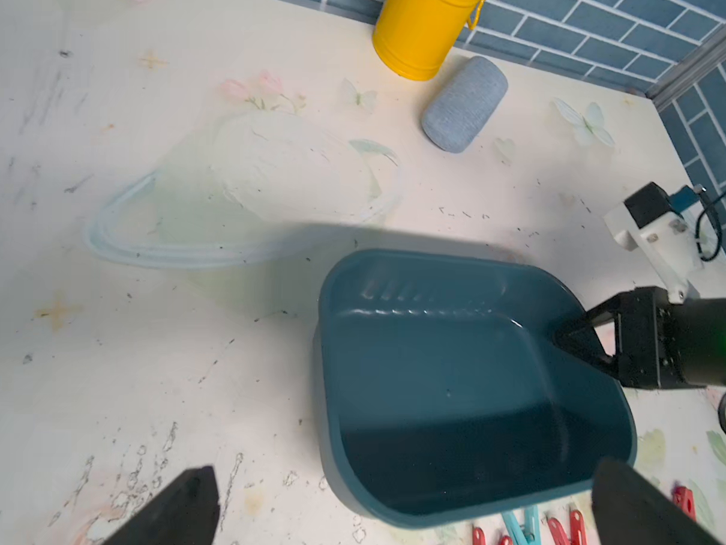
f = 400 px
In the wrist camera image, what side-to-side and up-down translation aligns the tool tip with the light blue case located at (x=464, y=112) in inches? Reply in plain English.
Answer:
It needs 2.6 in right and 0.2 in up.
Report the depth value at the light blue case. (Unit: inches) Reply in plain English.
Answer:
17.7 in, roughly.
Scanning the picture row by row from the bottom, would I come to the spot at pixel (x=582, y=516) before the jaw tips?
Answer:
Yes.
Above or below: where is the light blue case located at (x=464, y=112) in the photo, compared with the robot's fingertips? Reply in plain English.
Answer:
The light blue case located at (x=464, y=112) appears above the robot's fingertips in the photo.
